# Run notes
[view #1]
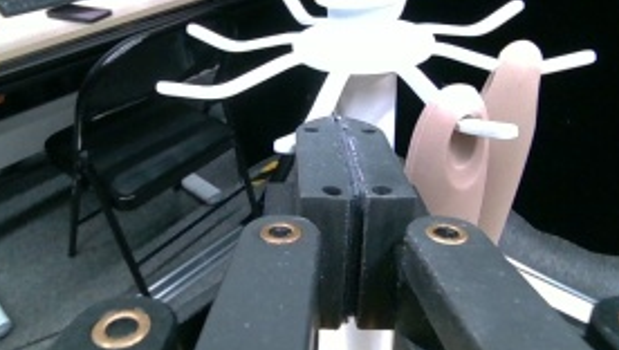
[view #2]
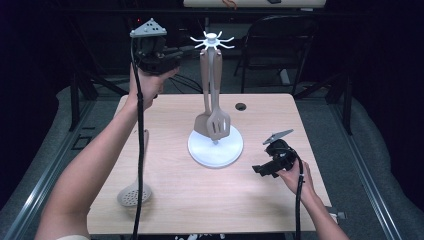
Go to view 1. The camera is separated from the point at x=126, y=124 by 1.3 metres.
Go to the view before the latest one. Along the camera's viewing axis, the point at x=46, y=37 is 1.0 metres out.
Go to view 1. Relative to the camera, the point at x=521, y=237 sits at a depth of 1.4 metres.
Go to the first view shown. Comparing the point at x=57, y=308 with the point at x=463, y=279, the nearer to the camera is the point at x=463, y=279.
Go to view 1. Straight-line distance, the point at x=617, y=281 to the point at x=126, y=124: 1.4 metres.
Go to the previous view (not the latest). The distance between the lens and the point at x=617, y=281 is 1.3 metres.
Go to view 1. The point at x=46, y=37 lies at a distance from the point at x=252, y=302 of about 1.2 metres.
